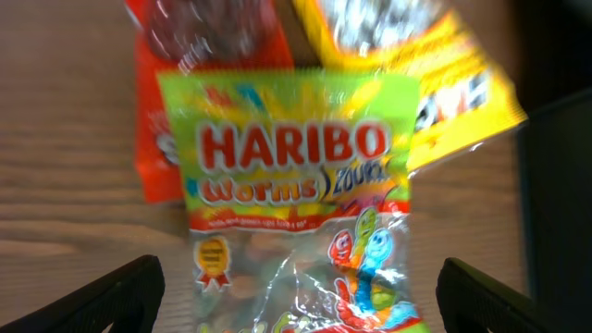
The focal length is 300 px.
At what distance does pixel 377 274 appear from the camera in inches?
6.81

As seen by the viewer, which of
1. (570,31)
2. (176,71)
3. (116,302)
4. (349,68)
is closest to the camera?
(116,302)

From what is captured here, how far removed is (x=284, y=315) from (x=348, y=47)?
159mm

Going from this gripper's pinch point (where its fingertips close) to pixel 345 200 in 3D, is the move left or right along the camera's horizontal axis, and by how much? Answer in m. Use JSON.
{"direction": "right", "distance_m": 0.027}

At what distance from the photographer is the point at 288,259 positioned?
16.3 cm

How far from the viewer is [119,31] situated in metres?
0.195

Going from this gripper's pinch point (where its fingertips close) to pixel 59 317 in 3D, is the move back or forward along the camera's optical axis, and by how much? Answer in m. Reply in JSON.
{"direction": "back", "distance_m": 0.037}

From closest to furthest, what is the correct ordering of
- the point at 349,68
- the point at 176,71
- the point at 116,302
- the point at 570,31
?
the point at 116,302
the point at 176,71
the point at 349,68
the point at 570,31

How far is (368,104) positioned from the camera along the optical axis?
6.83 inches

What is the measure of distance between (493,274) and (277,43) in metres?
0.206

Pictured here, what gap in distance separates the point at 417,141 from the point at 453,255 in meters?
0.082

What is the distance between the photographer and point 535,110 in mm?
203

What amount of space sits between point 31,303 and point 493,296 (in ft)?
0.738

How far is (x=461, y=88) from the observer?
0.189 metres

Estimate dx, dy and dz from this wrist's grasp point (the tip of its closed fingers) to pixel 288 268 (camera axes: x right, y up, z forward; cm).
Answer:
(-0.5, -2.1, 6.8)

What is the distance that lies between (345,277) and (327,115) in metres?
0.092

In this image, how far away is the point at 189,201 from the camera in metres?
0.165

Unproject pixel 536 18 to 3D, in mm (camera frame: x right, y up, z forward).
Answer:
(189, 117, 235)

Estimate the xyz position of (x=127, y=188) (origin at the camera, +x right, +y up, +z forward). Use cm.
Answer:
(-10.5, -1.3, 18.2)

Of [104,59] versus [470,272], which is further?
[104,59]

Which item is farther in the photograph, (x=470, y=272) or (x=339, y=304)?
(x=339, y=304)

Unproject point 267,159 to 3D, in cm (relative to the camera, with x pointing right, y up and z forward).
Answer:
(-1.7, 0.4, 16.3)

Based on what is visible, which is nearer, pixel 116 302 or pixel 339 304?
pixel 116 302

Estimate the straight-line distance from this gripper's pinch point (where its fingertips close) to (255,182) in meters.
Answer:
0.075

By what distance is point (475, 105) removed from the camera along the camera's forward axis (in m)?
0.195

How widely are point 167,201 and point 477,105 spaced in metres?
0.207

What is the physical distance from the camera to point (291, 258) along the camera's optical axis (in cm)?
16.3
